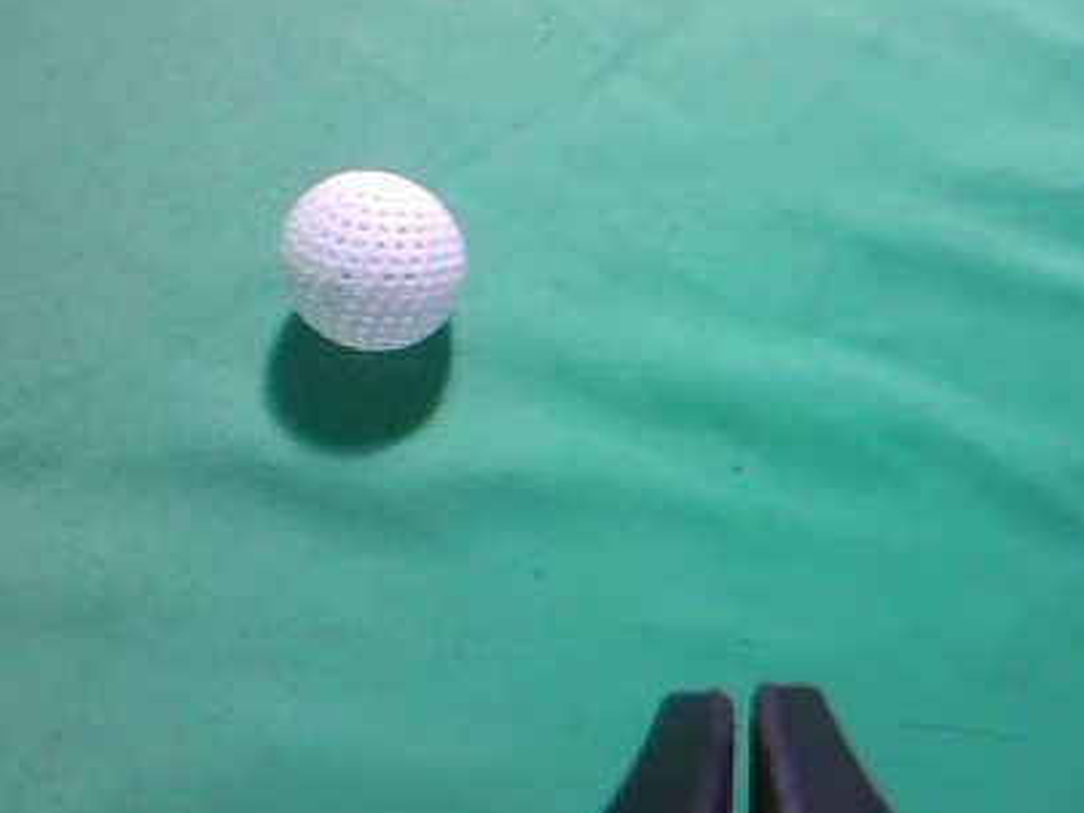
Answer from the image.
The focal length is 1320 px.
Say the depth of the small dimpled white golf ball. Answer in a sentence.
It's 282 millimeters away.

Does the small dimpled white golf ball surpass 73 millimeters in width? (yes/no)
no

